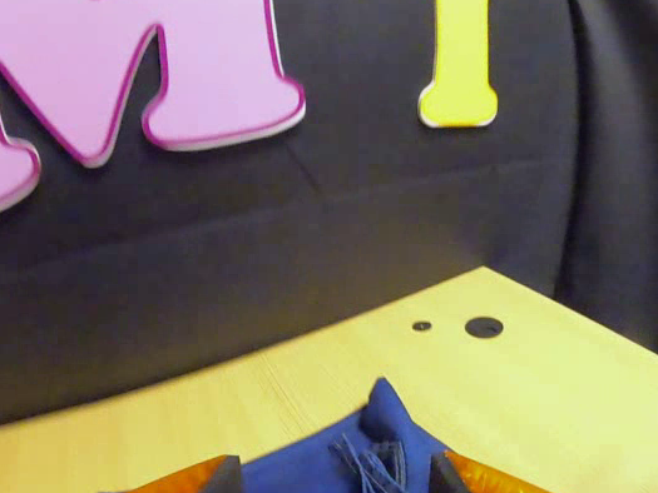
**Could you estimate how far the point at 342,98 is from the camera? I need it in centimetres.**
32.8 centimetres

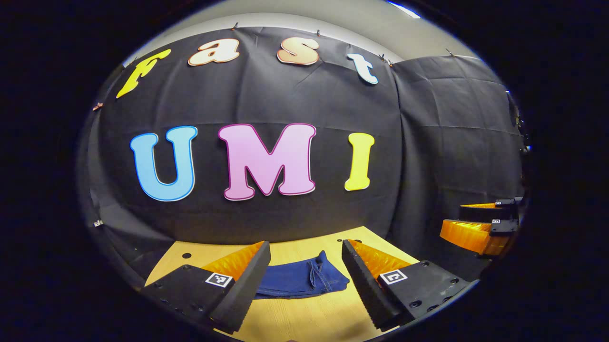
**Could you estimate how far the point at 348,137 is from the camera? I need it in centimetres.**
62.0 centimetres

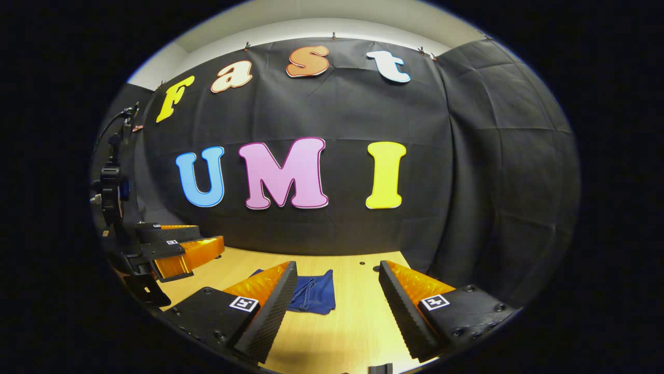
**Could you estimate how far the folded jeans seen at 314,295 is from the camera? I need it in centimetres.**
45.9 centimetres

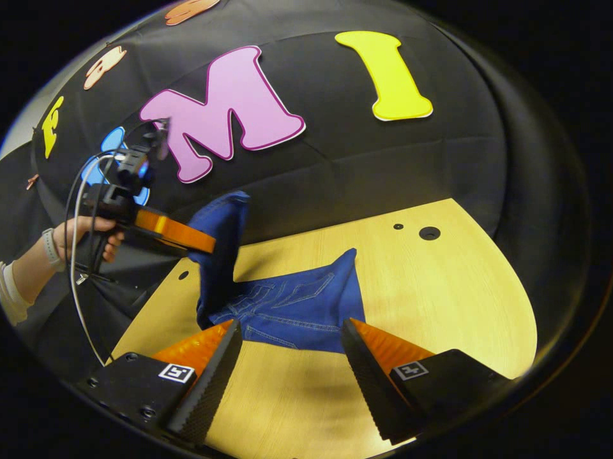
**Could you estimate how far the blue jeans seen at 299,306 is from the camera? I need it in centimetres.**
35.5 centimetres

